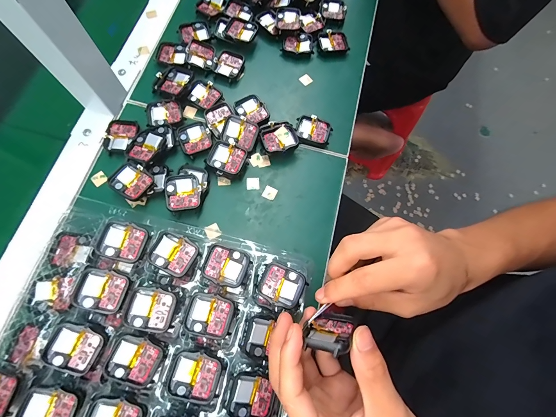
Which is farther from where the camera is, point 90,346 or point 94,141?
point 94,141

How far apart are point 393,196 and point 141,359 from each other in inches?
43.91

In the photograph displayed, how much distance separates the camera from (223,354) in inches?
9.98

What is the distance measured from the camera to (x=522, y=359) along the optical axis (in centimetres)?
25.9

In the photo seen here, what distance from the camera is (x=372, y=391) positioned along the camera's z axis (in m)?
0.177

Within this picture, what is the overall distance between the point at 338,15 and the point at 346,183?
2.588 ft

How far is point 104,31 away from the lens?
21.66 inches

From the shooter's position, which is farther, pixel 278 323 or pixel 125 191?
pixel 125 191

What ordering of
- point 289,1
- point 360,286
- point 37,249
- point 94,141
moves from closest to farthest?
point 360,286 < point 37,249 < point 94,141 < point 289,1

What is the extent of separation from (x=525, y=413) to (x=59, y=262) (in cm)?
46.5

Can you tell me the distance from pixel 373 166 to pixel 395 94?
46.5 cm

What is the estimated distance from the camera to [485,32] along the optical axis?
39.6cm

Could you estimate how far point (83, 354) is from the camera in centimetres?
24.6

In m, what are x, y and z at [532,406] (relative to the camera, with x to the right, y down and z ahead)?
(0.227, 0.177, 0.240)

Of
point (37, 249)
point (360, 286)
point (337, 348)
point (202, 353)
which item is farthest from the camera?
point (37, 249)

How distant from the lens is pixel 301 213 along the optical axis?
325 mm

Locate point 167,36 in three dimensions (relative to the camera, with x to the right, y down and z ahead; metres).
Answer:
(-0.155, -0.241, 0.378)

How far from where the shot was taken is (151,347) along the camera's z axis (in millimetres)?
250

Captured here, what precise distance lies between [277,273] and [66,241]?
22.4 cm

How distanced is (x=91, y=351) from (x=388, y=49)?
0.767 meters

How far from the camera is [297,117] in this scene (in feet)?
1.194

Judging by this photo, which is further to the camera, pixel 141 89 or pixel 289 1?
pixel 289 1

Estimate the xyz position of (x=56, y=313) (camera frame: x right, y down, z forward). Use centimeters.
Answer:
(-21.4, 10.1, 26.0)
